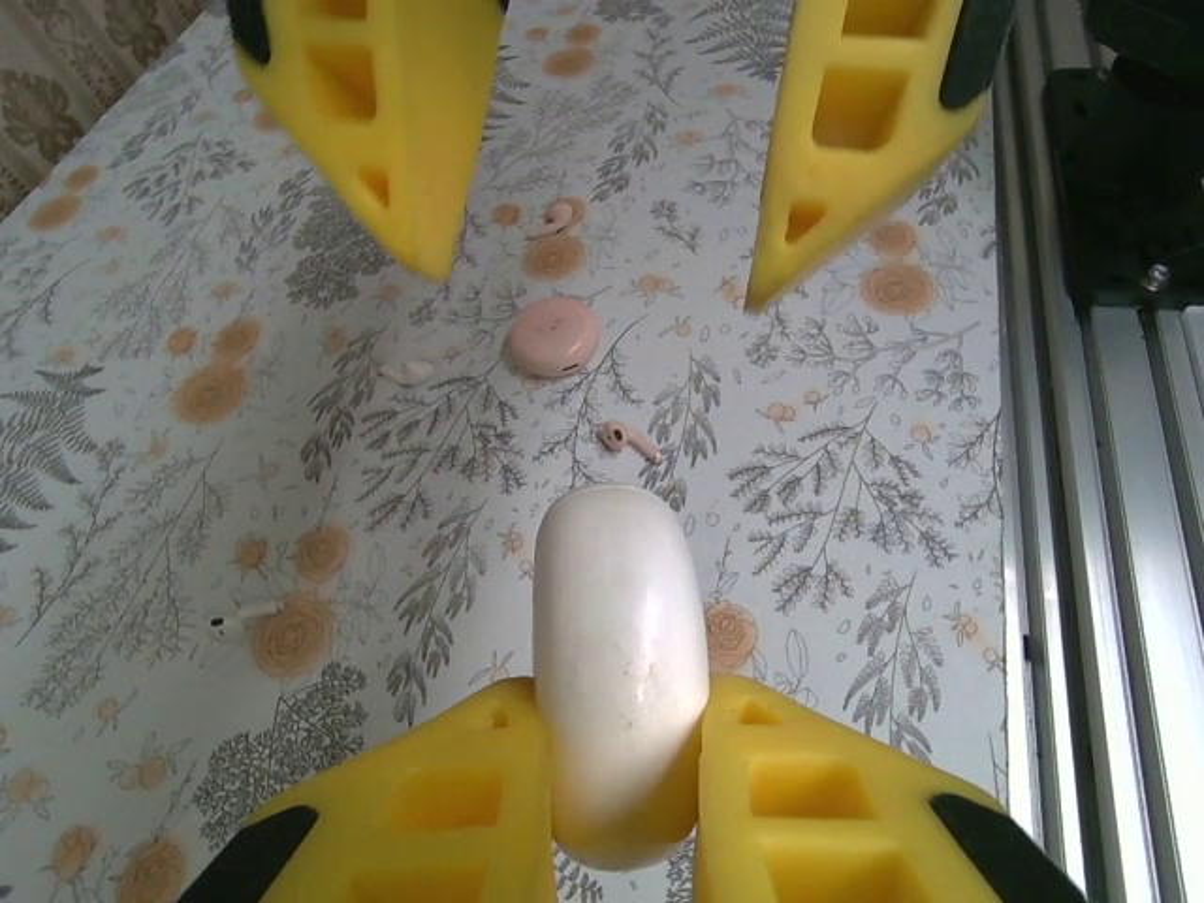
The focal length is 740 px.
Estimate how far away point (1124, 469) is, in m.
0.333
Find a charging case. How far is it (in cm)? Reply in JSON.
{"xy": [621, 668], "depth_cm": 7.8}
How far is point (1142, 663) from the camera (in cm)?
28.8
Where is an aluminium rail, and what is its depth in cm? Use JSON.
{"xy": [1110, 490], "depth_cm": 33.0}
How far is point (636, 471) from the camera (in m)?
0.364
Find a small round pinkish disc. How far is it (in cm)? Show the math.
Location: (554, 339)
Edges: (506, 337), (599, 337)
Apparent size = 599 - 506 = 93 px
True size ~ 5.1 cm
Distance from the camera = focal length * true size / apparent size = 740 * 5.1 / 93 = 40.6 cm
